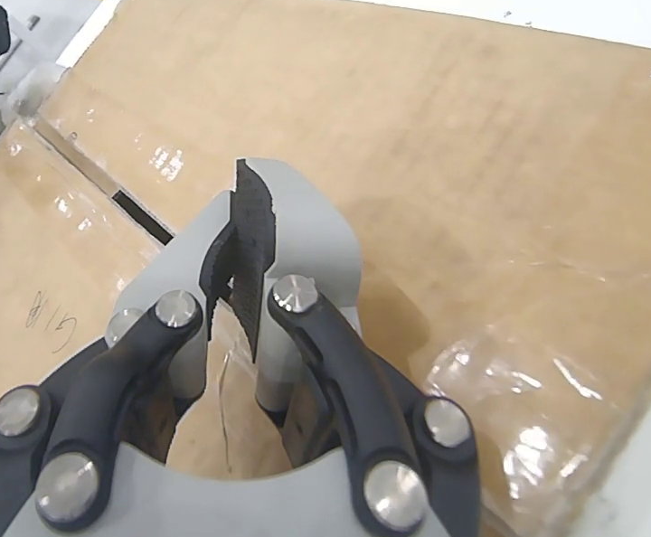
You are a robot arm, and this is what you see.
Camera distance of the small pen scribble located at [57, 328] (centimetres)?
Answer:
About 16.8 centimetres.
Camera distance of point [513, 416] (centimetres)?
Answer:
About 10.6 centimetres.
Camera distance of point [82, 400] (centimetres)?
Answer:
About 6.6 centimetres.
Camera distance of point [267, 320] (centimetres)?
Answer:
About 8.9 centimetres.
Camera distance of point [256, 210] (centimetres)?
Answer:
About 10.4 centimetres.
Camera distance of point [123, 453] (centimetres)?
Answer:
About 6.4 centimetres.
